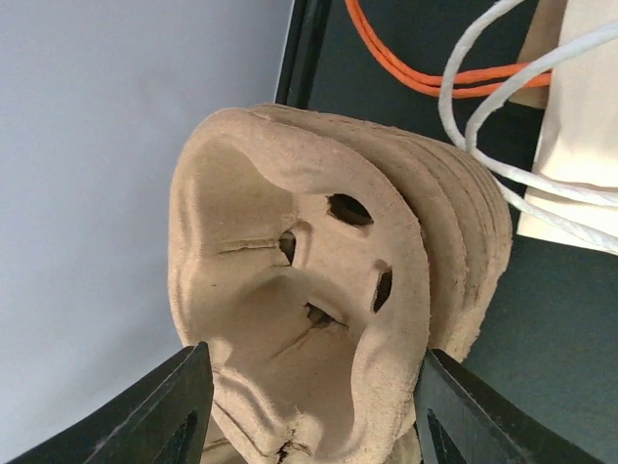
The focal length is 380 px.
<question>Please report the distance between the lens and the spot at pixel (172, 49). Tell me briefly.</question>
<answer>Approximately 231 millimetres.</answer>
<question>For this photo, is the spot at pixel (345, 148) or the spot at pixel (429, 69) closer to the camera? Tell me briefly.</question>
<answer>The spot at pixel (345, 148), I think.</answer>
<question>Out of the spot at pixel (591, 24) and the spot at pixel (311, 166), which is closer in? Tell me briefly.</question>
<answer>Should be the spot at pixel (311, 166).</answer>
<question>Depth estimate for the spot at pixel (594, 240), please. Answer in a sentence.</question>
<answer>Its depth is about 137 millimetres.</answer>
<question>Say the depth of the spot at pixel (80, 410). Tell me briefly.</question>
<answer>Roughly 292 millimetres.</answer>
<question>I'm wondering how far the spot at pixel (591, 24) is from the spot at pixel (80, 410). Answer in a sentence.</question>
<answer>That's roughly 376 millimetres.</answer>
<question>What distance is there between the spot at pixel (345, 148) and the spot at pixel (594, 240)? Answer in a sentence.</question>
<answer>It comes to 108 millimetres.</answer>
